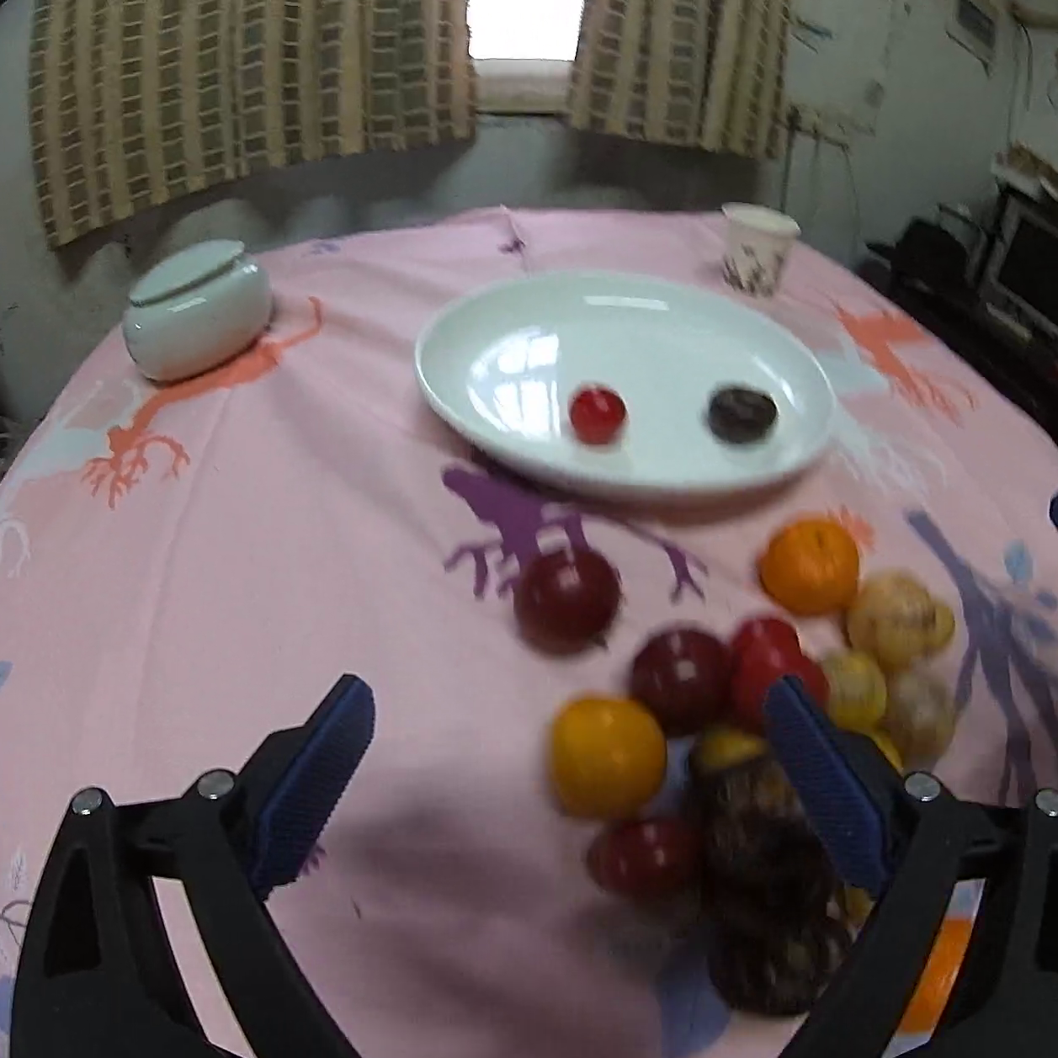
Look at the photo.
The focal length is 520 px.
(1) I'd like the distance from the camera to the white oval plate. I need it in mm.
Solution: 316mm.
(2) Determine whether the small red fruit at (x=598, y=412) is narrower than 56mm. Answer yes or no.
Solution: yes
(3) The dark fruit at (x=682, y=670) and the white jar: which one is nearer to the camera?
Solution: The dark fruit is closer to the camera.
